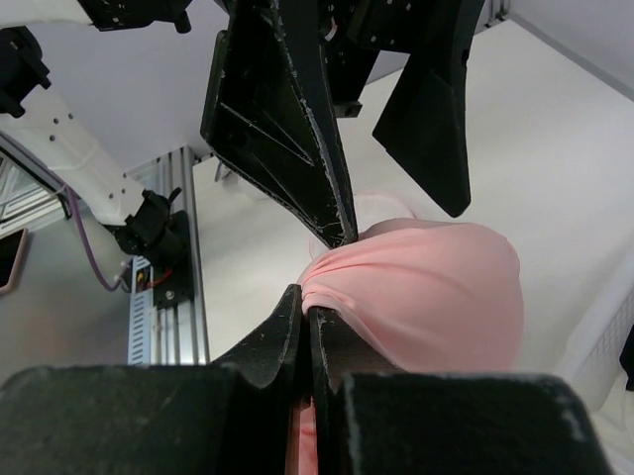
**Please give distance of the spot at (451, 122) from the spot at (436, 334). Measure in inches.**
approximately 4.5 inches

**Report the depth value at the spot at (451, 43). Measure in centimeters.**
approximately 19.1 centimeters

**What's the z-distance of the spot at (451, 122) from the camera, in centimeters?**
approximately 19.9 centimeters

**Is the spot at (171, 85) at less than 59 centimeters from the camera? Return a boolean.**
false

